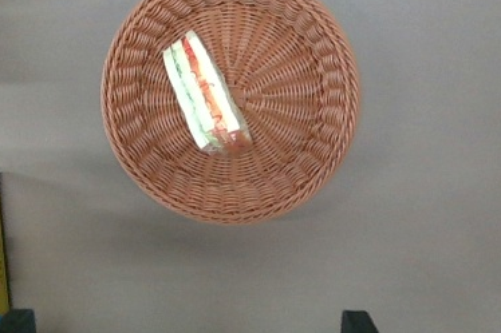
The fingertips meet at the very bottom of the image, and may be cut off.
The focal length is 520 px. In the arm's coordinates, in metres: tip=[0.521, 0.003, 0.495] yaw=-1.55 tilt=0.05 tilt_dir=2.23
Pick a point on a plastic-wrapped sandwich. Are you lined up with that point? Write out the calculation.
Plastic-wrapped sandwich: at (210, 113)
Where the gripper would land: (232, 134)
Error right in the image ~ -0.022 m
Error up in the image ~ 0.019 m
Image right, in the arm's axes = (cos(yaw), sin(yaw)) = (cos(-1.55), sin(-1.55)) = (0.021, -1.000)
Image up, in the arm's axes = (-sin(yaw), cos(yaw)) = (1.000, 0.021)
Move = error right * image right + error up * image up = -0.022 * (0.021, -1.000) + 0.019 * (1.000, 0.021) = (0.019, 0.022) m
New position = tip + move = (0.521, 0.003) + (0.019, 0.022) = (0.540, 0.025) m
Distance to move = sqrt(0.019**2 + 0.022**2) = 0.029 m
Lined up (within 0.02 m)? 0.029 >= 0.02, so no
